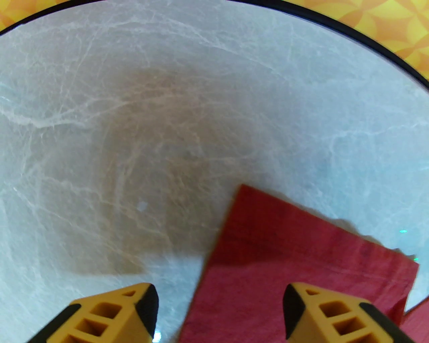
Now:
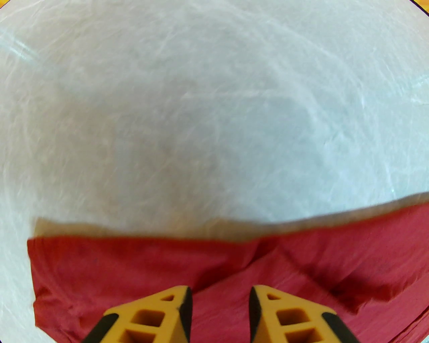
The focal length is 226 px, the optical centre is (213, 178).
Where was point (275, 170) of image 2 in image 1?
out of view
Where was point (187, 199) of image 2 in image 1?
out of view
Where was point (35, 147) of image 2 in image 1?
out of view
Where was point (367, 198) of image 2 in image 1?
out of view
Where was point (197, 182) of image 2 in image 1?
out of view
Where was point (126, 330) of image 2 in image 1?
on the gripper
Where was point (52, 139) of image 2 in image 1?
out of view
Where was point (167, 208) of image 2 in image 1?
out of view
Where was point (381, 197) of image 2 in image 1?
out of view
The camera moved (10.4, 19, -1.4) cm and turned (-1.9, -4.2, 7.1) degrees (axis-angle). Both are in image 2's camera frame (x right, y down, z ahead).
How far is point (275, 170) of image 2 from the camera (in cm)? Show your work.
Same point in image 1: out of view, so can't triangulate
Depth by eye ≈ 13.6 cm
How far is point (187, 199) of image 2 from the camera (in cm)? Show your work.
Same point in image 1: out of view, so can't triangulate
Depth by eye ≈ 13.4 cm
